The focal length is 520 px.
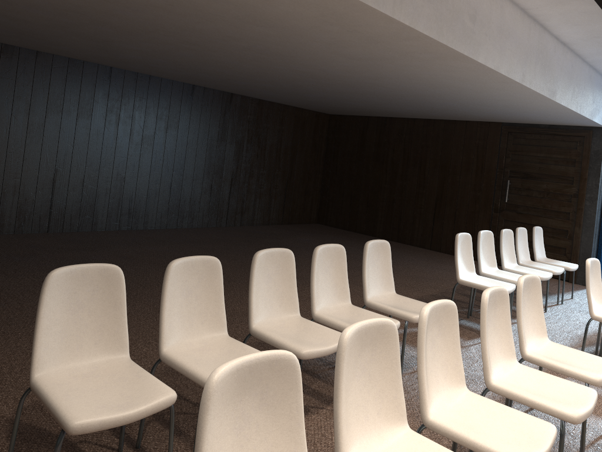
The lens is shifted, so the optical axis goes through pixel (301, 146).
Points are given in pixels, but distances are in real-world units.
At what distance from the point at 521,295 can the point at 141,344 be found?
2.63m

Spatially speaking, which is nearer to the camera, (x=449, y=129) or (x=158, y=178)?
(x=158, y=178)

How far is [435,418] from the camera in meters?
2.15

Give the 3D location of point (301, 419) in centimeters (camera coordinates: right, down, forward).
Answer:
(0, 86, 162)

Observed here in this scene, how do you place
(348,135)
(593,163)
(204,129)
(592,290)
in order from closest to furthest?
1. (592,290)
2. (593,163)
3. (204,129)
4. (348,135)

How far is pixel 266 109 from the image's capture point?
1009 centimetres

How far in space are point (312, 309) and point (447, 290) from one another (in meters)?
3.69

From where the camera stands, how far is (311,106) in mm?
10280

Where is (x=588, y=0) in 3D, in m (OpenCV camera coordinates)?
(2.54, -1.29, 4.56)

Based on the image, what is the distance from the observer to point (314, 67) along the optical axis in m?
5.67

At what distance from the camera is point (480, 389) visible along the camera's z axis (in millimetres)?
3653

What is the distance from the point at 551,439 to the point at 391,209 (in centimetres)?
820

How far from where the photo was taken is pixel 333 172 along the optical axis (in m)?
11.3

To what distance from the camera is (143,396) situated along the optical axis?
2.07 metres

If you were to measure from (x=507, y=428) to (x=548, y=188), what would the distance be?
275 inches

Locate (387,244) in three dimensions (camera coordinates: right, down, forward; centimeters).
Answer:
(70, 80, 418)

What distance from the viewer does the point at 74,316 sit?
7.52 ft

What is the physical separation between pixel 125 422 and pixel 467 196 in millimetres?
8177

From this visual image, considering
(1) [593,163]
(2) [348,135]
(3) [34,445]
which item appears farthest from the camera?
(2) [348,135]

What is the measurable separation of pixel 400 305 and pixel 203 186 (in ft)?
18.9

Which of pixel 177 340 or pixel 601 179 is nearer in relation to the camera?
pixel 177 340

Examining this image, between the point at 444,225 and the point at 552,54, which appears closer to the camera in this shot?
the point at 552,54

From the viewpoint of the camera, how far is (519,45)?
5.04 m
